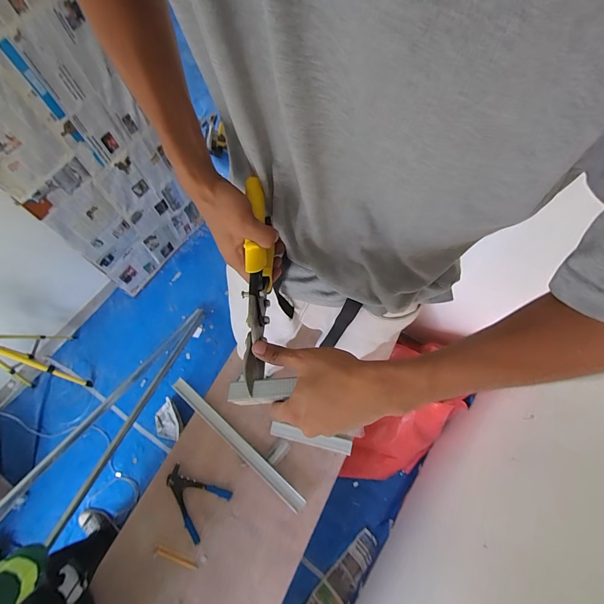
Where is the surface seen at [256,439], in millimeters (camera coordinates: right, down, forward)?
(-176, 528, 1251)

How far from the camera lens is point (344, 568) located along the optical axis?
164.8cm

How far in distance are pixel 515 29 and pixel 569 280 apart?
0.17 m

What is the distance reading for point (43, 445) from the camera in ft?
6.45

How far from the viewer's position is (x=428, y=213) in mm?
288

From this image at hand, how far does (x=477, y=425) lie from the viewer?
1418 millimetres

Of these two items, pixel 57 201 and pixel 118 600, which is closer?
pixel 118 600

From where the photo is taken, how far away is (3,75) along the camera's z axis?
1.16 m

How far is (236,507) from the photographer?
1.16 metres

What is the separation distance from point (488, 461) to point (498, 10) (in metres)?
1.36

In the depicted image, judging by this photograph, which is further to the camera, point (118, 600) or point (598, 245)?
point (118, 600)

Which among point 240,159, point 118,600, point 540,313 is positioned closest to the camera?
point 540,313

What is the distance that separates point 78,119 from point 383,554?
2.44m

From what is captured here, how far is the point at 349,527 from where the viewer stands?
171.5cm

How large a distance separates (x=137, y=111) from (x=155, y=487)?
1.75 meters

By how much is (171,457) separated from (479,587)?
1.06 m

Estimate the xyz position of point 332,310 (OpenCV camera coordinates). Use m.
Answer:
(0.046, 0.013, 0.498)

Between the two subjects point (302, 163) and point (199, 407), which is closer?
point (302, 163)

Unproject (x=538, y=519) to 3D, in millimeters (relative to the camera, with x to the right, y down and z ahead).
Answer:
(591, 545, 816)

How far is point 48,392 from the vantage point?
6.835 ft

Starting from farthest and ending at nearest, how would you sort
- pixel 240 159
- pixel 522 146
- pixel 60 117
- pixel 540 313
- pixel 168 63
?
pixel 60 117 > pixel 240 159 > pixel 168 63 > pixel 540 313 > pixel 522 146

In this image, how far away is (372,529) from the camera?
1.67 m

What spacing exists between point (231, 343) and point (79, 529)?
126.4cm
